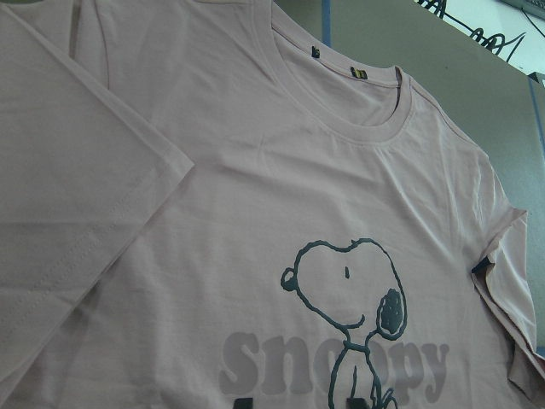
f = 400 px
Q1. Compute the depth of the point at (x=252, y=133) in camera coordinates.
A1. Roughly 29.3 centimetres

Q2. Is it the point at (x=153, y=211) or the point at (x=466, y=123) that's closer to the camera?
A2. The point at (x=153, y=211)

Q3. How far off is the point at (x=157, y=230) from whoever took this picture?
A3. Roughly 23.4 centimetres

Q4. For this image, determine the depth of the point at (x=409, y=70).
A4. Roughly 43.5 centimetres

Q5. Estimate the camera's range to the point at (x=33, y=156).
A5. Roughly 21.0 centimetres

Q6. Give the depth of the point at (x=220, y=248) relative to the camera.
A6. Roughly 25.3 centimetres

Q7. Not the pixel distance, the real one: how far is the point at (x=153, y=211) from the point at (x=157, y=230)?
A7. Roughly 1.2 centimetres

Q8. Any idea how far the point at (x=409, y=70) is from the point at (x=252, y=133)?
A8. Roughly 23.8 centimetres

